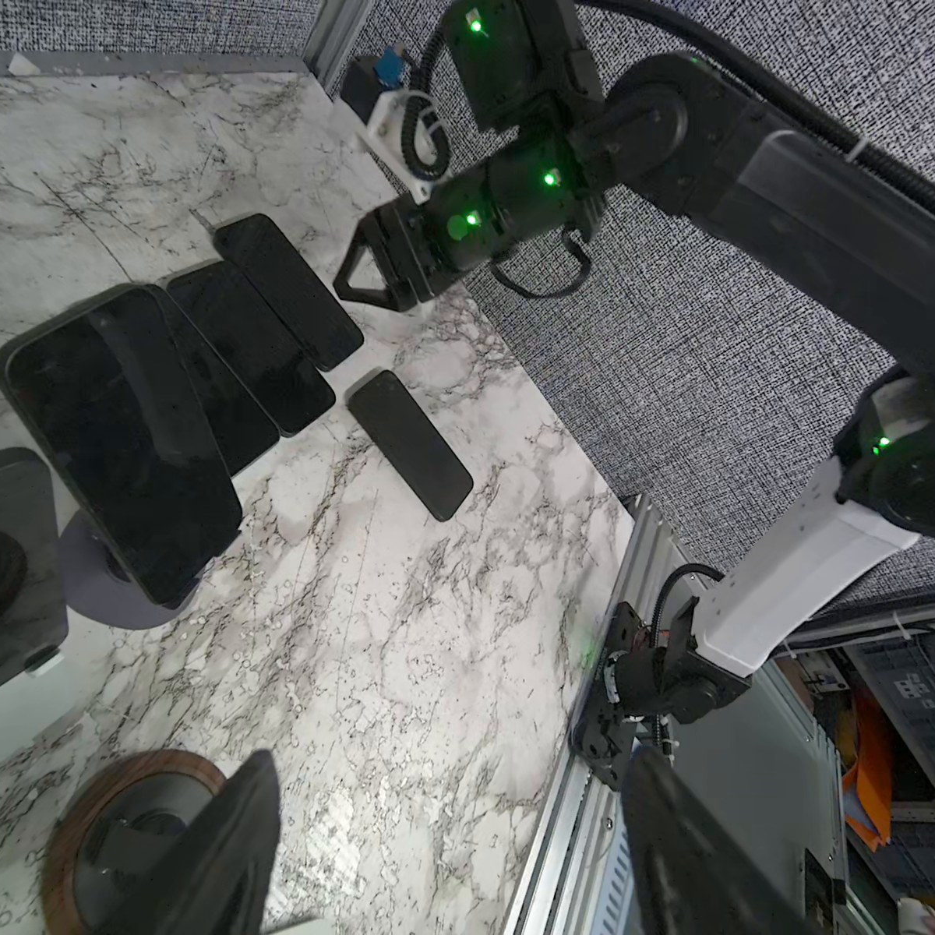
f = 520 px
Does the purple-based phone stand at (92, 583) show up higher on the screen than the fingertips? Yes.
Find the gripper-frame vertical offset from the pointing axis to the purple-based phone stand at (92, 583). Down 4.2 inches.
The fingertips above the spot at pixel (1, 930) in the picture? Yes.
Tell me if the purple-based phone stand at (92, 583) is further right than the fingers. No.
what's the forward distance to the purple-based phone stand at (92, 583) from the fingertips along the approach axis Approximately 7.7 inches.
